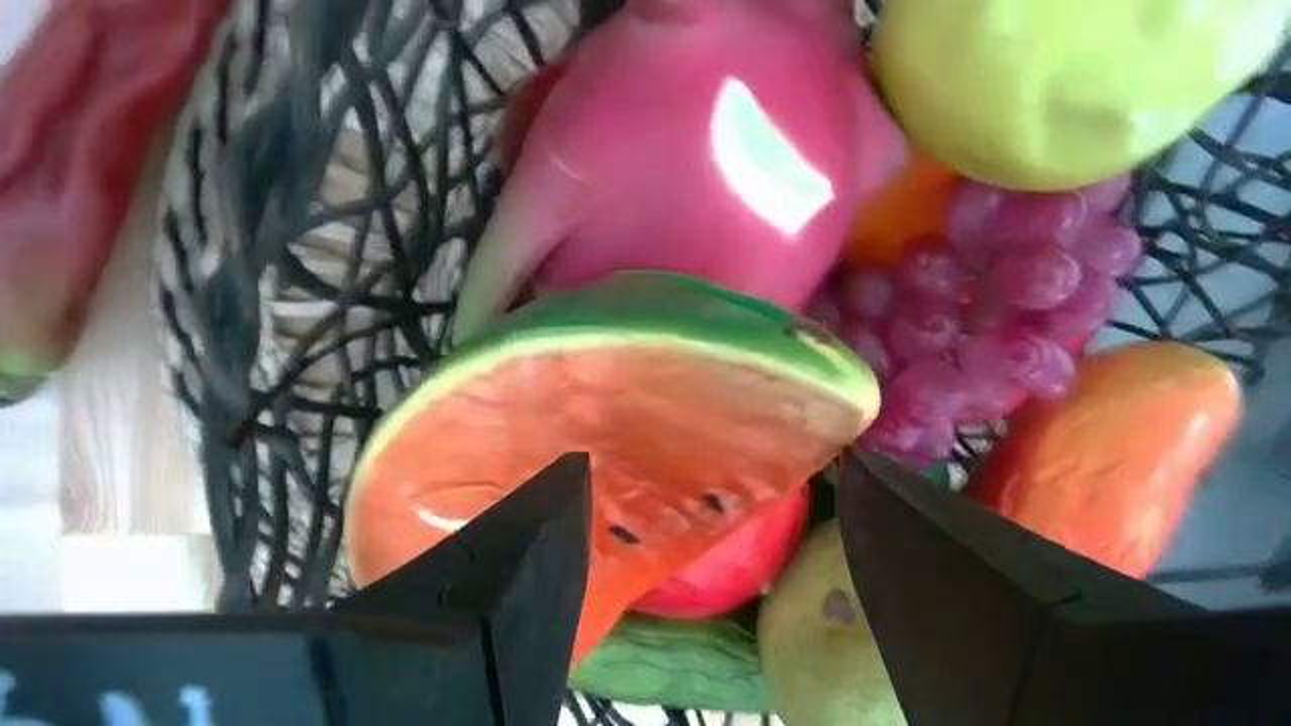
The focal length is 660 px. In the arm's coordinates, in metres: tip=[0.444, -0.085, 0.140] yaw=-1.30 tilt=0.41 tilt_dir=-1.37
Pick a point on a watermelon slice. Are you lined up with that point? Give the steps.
Watermelon slice: at (604, 436)
Going straight down, the gripper lands at: (692, 455)
Gap right in the image ≈ -0.013 m
Gap up in the image ≈ 0.003 m
Image right, in the arm's axes = (cos(yaw), sin(yaw)) = (cos(-1.30), sin(-1.30)) = (0.267, -0.964)
Image up, in the arm's axes = (-sin(yaw), cos(yaw)) = (0.964, 0.267)
Move = gap right · image right + gap up · image up = -0.013 · (0.267, -0.964) + 0.003 · (0.964, 0.267) = (-0.001, 0.013) m
Target = tip + move = (0.444, -0.085) + (-0.001, 0.013) = (0.443, -0.072) m
Length of the move = √((-0.001)² + 0.013²) = 0.013 m
Lined up (within 0.02 m)? 0.013 < 0.02, so yes
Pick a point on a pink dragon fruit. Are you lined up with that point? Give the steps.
Pink dragon fruit: at (694, 150)
Going straight down, the gripper lands at: (692, 455)
Gap right in the image ≈ 0.018 m
Gap up in the image ≈ 0.049 m
Image right, in the arm's axes = (cos(yaw), sin(yaw)) = (cos(-1.30), sin(-1.30)) = (0.267, -0.964)
Image up, in the arm's axes = (-sin(yaw), cos(yaw)) = (0.964, 0.267)
Move = gap right · image right + gap up · image up = 0.018 · (0.267, -0.964) + 0.049 · (0.964, 0.267) = (0.052, -0.004) m
Target = tip + move = (0.444, -0.085) + (0.052, -0.004) = (0.496, -0.089) m
Length of the move = √(0.052² + (-0.004)²) = 0.052 m
Lined up (within 0.02 m)? 0.052 ≥ 0.02, so no
